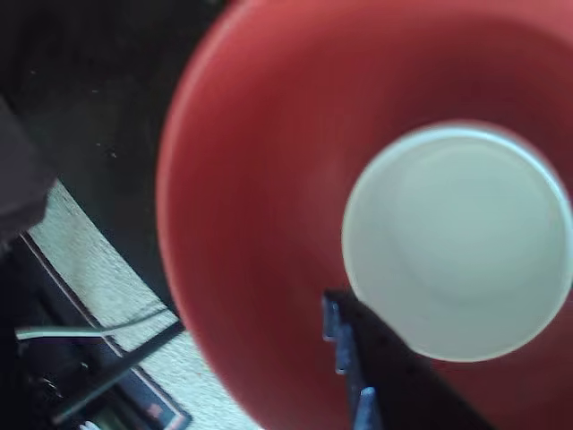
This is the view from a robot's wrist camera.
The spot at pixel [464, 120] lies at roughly 0.14 metres from the camera.
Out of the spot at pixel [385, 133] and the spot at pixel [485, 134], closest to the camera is the spot at pixel [485, 134].
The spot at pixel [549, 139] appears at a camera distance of 0.13 metres.
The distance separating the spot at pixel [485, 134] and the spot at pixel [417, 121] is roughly 0.03 metres.
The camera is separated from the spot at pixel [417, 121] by 0.15 metres.
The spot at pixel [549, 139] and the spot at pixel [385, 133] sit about 0.07 metres from each other.
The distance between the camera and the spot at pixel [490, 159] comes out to 0.14 metres.
